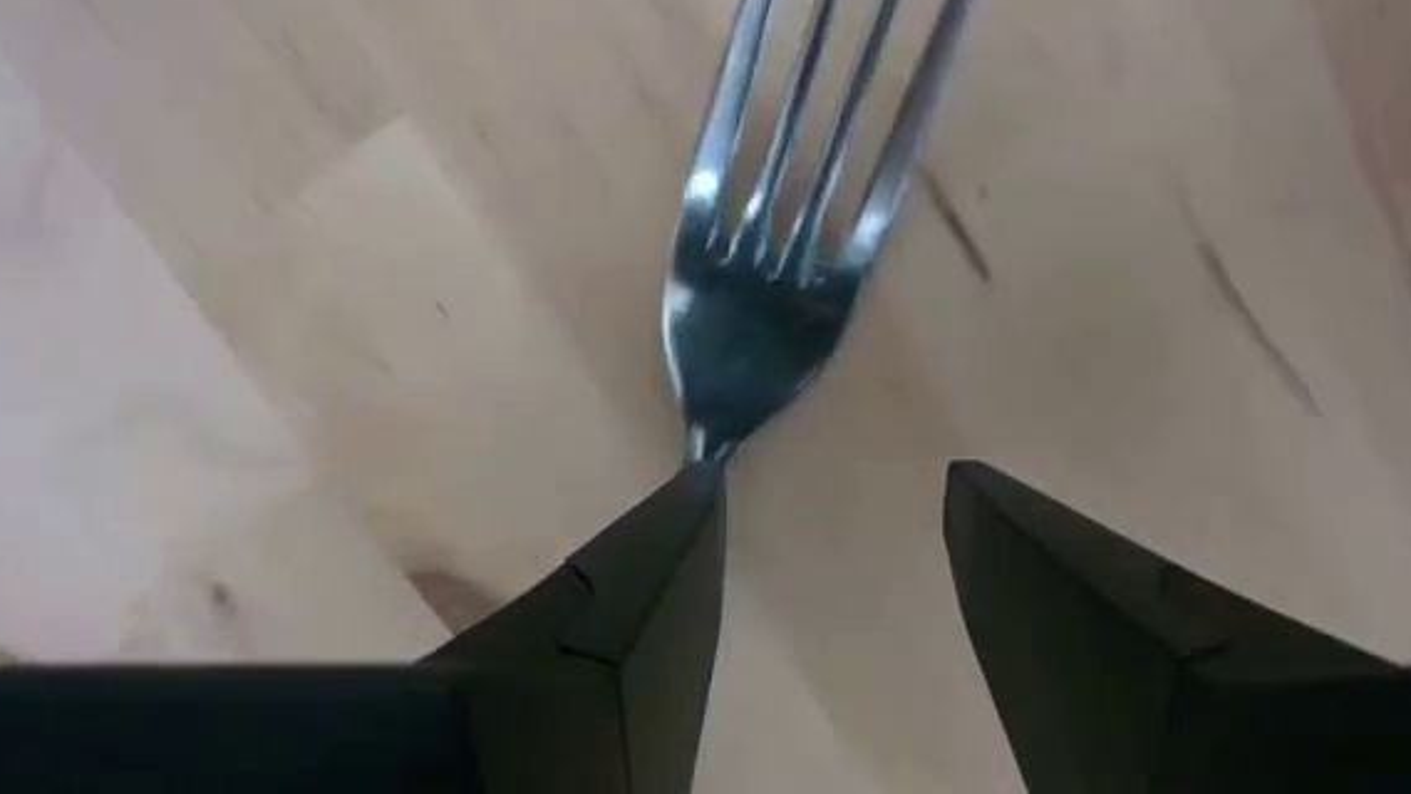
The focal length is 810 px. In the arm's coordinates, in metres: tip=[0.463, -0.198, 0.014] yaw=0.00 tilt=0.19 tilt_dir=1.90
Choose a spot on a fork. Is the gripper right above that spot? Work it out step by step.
Fork: at (757, 336)
Going straight down, the gripper lands at: (831, 456)
Offset right in the picture ≈ -0.011 m
Offset up in the picture ≈ 0.019 m
Picture right, in the arm's axes = (cos(yaw), sin(yaw)) = (cos(0.00), sin(0.00)) = (1.000, 0.000)
Picture up, in the arm's axes = (-sin(yaw), cos(yaw)) = (0.000, 1.000)
Move = offset right · picture right + offset up · picture up = -0.011 · (1.000, 0.000) + 0.019 · (0.000, 1.000) = (-0.011, 0.019) m
New position = tip + move = (0.463, -0.198) + (-0.011, 0.019) = (0.452, -0.179) m
Length of the move = √((-0.011)² + 0.019²) = 0.022 m
Lined up (within 0.02 m)? 0.022 ≥ 0.02, so no
